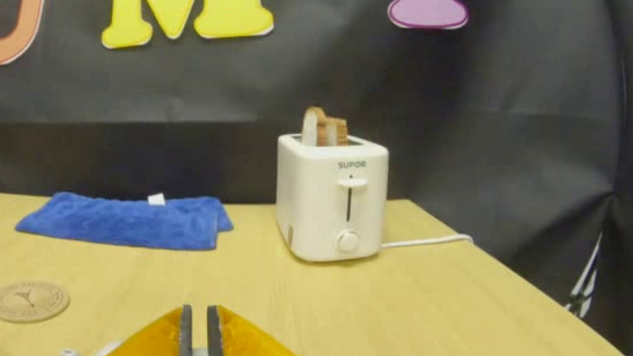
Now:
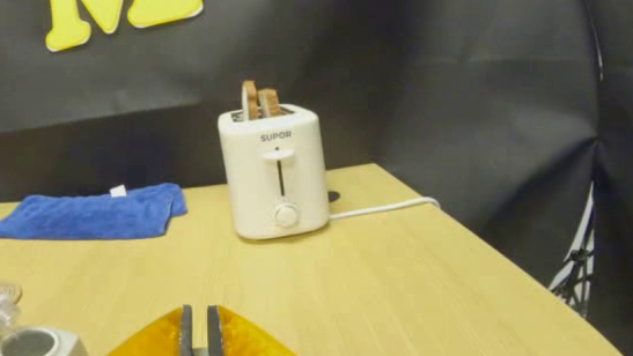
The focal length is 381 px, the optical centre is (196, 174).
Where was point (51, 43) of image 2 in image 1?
[107, 39]
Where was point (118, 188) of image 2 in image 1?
[157, 196]
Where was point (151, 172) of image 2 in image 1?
[189, 184]
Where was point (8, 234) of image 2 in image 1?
[40, 230]
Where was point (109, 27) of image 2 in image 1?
[173, 32]
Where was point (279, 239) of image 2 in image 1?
[335, 263]
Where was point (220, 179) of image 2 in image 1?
[265, 199]
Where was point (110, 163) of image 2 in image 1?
[149, 169]
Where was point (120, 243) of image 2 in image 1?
[168, 253]
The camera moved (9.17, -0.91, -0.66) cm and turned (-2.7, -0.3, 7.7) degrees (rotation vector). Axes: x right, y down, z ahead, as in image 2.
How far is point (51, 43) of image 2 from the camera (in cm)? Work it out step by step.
Match in image 1: (107, 39)
Lens distortion: too large to triangulate
Depth ~ 79.2 cm
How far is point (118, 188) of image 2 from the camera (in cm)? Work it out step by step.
Match in image 1: (157, 196)
Lens distortion: small
Corrected for the turn = (157, 196) rotated by (2.7, 0.3, -7.7) degrees = (161, 183)
Disparity in x = 161 - 118 = 43 px
Pixels from centre = 161 - 196 = -35 px
Depth = (focal length * move right - pixels from centre * move ahead) / disparity = (381 * 9.17 - (-35) * (-0.66)) / 43 = (3493.77 - 23.1) / 43 = 3470.67 / 43 = 80.7 cm
